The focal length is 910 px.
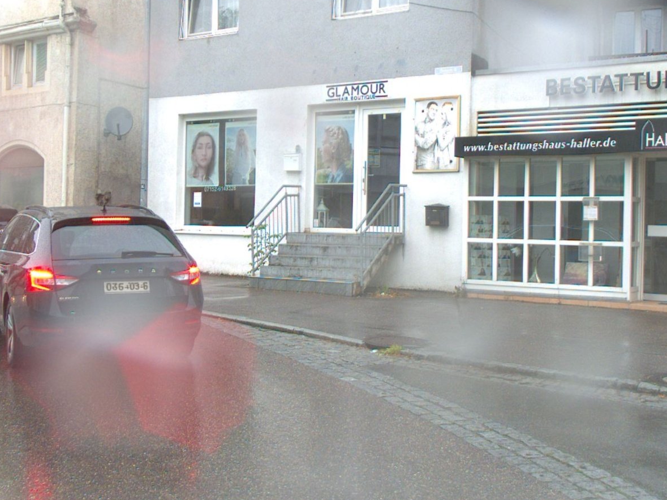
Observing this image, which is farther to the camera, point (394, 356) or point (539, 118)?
point (539, 118)

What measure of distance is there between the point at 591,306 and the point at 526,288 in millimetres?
1152

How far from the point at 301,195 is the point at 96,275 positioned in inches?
388

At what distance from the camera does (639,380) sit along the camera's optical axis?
835cm

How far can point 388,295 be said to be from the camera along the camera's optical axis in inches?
601

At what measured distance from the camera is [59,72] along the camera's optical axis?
21.7 meters

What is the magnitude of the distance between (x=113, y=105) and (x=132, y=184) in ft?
6.54

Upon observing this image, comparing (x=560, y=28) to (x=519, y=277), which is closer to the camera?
(x=519, y=277)

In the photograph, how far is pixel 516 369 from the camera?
903cm

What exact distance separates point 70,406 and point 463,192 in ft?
31.3

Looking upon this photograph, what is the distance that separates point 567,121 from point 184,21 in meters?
8.69

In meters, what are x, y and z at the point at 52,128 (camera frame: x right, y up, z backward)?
(-6.84, 2.80, -21.86)

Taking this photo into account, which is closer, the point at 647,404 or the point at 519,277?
the point at 647,404

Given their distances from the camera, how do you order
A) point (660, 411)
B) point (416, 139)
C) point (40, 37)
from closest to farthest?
point (660, 411) < point (416, 139) < point (40, 37)

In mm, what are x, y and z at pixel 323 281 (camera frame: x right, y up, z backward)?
(-171, -510, -15397)

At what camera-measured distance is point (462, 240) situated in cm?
1592

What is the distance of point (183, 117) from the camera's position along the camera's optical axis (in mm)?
19457

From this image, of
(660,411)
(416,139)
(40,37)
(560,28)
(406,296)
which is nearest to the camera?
(660,411)

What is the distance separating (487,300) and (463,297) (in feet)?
1.70

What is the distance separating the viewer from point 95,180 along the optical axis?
2193 centimetres

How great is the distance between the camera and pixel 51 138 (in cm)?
2189

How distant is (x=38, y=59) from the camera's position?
2252cm

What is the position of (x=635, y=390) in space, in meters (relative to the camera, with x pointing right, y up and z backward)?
(2.64, -1.17, -8.20)
